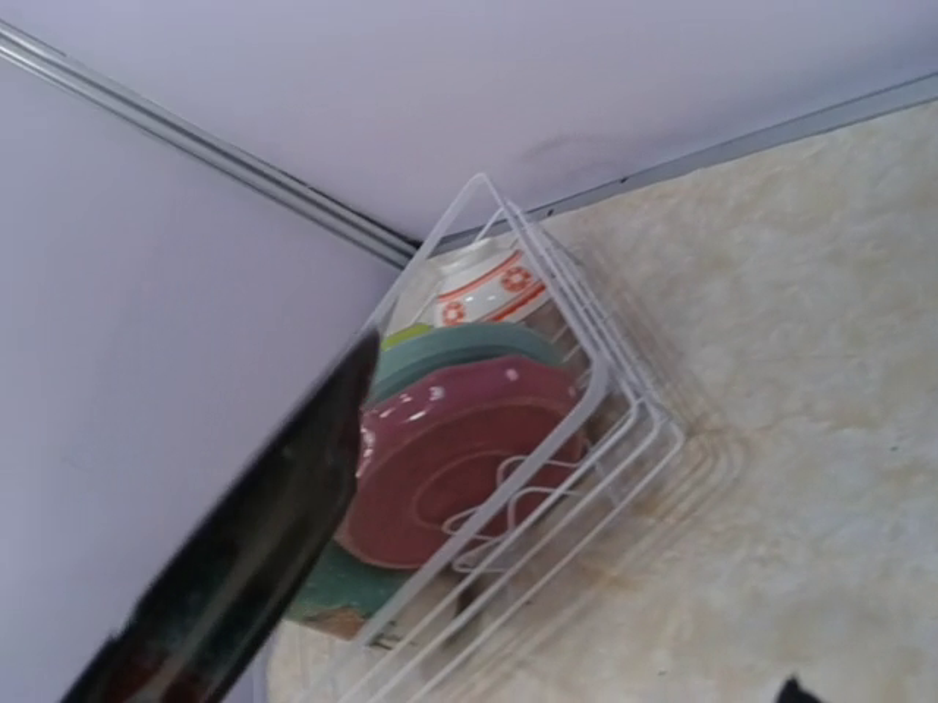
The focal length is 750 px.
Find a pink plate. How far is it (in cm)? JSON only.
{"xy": [437, 440], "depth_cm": 43.2}
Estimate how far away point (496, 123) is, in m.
0.67
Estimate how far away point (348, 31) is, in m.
0.60
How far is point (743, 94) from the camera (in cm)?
52.2
